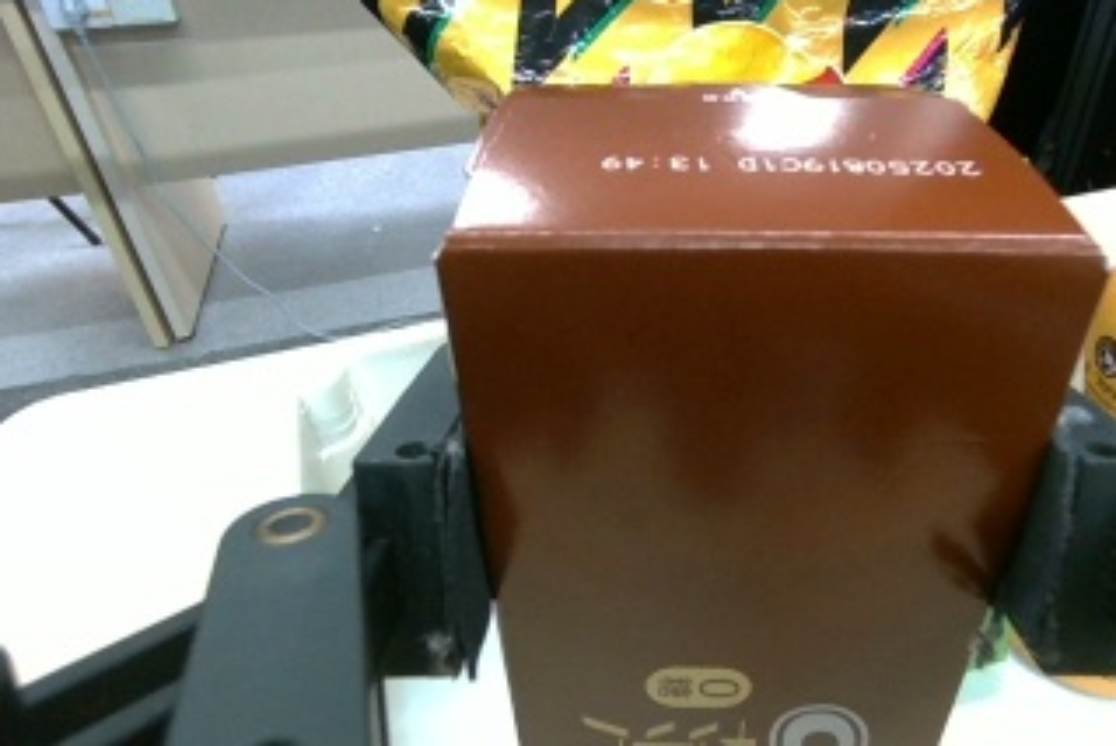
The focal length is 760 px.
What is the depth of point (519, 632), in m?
0.09
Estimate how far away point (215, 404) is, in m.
0.35
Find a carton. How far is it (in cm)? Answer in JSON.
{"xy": [760, 432], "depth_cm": 7.0}
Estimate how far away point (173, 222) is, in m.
1.53
